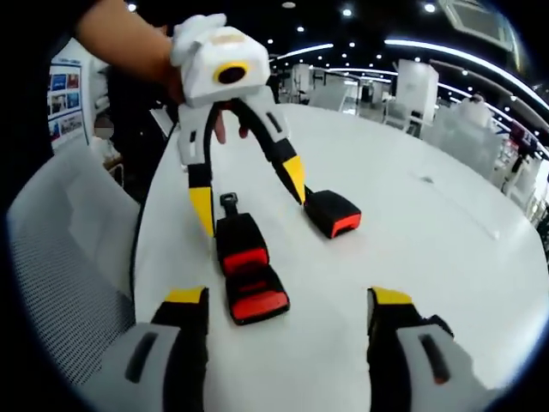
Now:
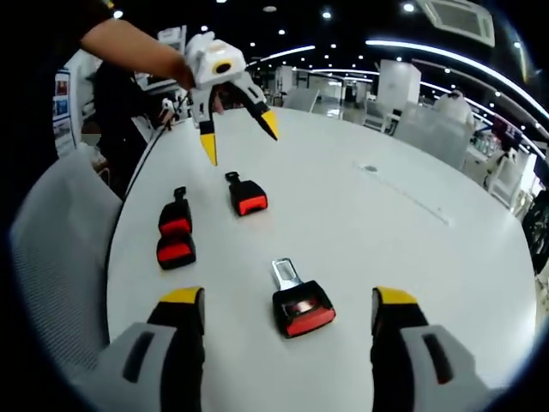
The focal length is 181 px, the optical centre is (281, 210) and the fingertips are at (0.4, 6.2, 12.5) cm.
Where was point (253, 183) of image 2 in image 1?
[334, 193]
